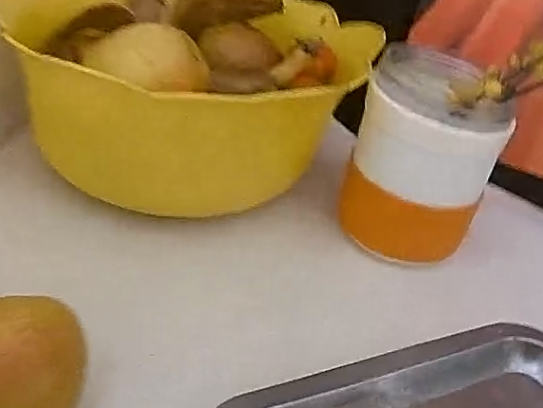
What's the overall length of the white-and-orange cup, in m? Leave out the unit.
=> 0.115
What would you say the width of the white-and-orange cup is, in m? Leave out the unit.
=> 0.072
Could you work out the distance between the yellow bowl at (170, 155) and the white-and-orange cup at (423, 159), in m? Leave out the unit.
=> 0.124
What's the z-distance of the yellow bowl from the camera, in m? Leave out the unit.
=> 0.319
